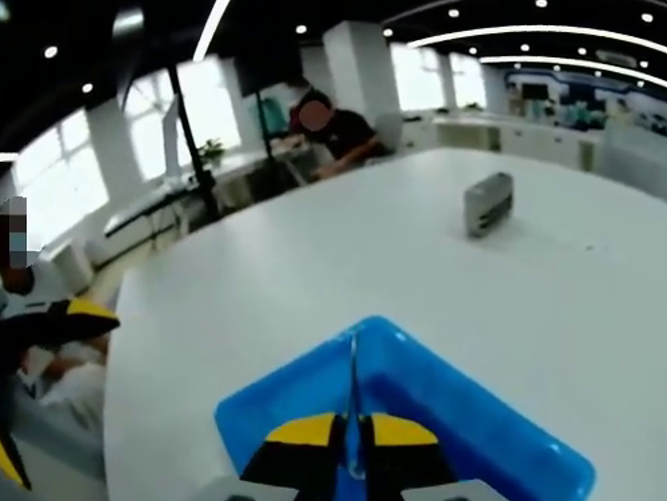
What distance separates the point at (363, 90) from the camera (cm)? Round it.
The depth is 320 cm.
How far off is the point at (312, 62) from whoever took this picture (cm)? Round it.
378 cm.
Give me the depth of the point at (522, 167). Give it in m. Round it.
The point at (522, 167) sits about 0.66 m away.
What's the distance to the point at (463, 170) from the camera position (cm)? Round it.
About 68 cm from the camera.
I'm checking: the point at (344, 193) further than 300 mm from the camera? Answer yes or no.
Yes
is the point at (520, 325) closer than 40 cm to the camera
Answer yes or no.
Yes
